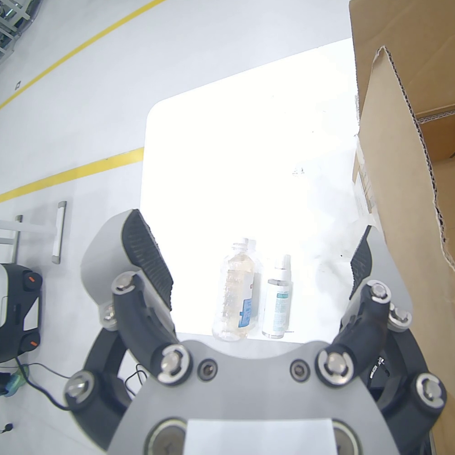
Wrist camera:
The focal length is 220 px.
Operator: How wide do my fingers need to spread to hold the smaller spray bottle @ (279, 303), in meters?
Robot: About 0.044 m.
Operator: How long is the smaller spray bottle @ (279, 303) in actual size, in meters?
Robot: About 0.139 m.
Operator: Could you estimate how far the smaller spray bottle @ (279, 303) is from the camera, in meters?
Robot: About 0.368 m.
